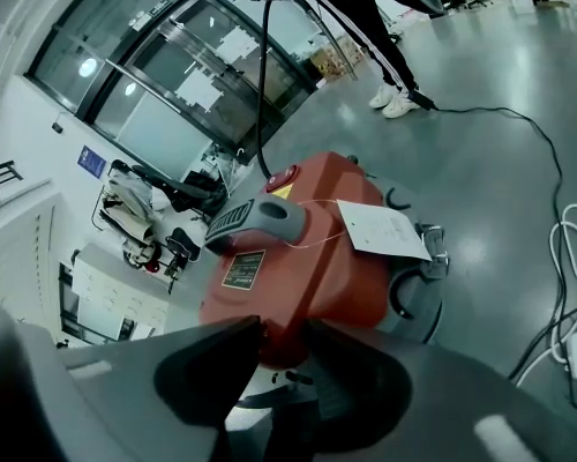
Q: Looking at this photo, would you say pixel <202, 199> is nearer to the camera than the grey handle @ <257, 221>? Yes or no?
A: No
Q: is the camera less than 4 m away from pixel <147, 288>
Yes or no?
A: Yes
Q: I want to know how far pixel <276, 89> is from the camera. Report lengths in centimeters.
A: 218.8
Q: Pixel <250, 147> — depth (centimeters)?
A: 251.3
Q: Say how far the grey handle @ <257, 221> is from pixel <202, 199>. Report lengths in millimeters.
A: 2402
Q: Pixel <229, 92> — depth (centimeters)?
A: 202.9
